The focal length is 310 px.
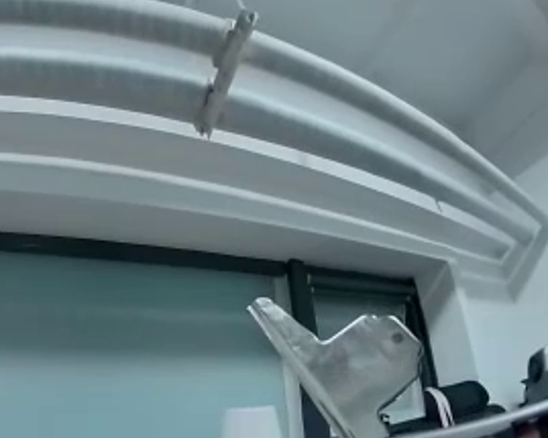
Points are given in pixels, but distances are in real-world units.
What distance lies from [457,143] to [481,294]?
1.082 metres

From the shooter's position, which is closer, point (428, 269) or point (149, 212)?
point (149, 212)

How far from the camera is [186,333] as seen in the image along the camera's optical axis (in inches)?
45.07

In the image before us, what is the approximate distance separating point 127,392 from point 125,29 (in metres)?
1.152

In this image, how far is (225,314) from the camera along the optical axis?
50.26 inches

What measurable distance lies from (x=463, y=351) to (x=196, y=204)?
158.1 centimetres

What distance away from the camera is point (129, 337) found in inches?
40.25

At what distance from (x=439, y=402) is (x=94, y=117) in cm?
187.4

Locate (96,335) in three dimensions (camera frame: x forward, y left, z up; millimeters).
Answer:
(965, 660, -413)

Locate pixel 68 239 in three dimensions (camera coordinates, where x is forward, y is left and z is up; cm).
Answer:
(107.0, 81.4, -4.7)

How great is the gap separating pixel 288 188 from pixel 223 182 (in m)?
0.290

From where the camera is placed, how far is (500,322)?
1.777 metres

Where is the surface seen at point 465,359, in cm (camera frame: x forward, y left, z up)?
(147.4, -108.0, -70.1)

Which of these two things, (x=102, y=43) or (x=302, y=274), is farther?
(x=302, y=274)

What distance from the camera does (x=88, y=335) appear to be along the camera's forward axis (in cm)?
95.0

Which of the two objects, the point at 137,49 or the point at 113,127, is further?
the point at 113,127

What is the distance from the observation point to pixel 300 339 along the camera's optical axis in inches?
7.85

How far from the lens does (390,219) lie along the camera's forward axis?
65.04 inches

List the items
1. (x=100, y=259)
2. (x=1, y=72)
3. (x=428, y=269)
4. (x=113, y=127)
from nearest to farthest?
1. (x=1, y=72)
2. (x=113, y=127)
3. (x=100, y=259)
4. (x=428, y=269)

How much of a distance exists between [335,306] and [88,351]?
1.214m

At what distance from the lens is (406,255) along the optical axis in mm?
1638

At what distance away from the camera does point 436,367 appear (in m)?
1.610

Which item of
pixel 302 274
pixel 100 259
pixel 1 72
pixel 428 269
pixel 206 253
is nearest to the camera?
pixel 1 72
